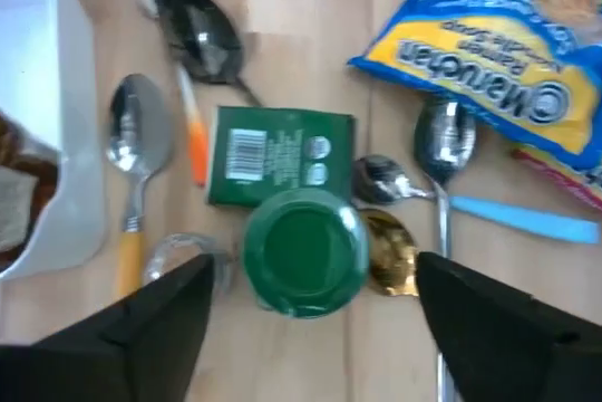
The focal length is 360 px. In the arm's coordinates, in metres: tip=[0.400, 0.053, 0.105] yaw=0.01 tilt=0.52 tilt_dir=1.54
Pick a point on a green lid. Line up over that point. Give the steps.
Green lid: at (306, 249)
Spot straight below the gripper: (312, 267)
Error right in the image: about -0.002 m
Error up in the image: about 0.006 m
Image right, in the arm's axes = (cos(yaw), sin(yaw)) = (cos(0.01), sin(0.01)) = (1.000, 0.010)
Image up, in the arm's axes = (-sin(yaw), cos(yaw)) = (-0.010, 1.000)
Move = error right * image right + error up * image up = -0.002 * (1.000, 0.010) + 0.006 * (-0.010, 1.000) = (-0.002, 0.006) m
Target = tip + move = (0.400, 0.053) + (-0.002, 0.006) = (0.398, 0.059) m
Distance to move = sqrt((-0.002)^2 + 0.006^2) = 0.006 m
Already lined up (within 0.02 m)? 0.006 < 0.02, so yes
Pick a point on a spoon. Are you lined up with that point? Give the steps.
Spoon: at (142, 139)
Spot straight below the gripper: (312, 267)
Error right in the image: about -0.094 m
Error up in the image: about 0.077 m
Image right, in the arm's axes = (cos(yaw), sin(yaw)) = (cos(0.01), sin(0.01)) = (1.000, 0.010)
Image up, in the arm's axes = (-sin(yaw), cos(yaw)) = (-0.010, 1.000)
Move = error right * image right + error up * image up = -0.094 * (1.000, 0.010) + 0.077 * (-0.010, 1.000) = (-0.095, 0.076) m
Target = tip + move = (0.400, 0.053) + (-0.095, 0.076) = (0.305, 0.129) m
Distance to move = sqrt((-0.095)^2 + 0.076^2) = 0.122 m
Lined up (within 0.02 m)? 0.122 >= 0.02, so no
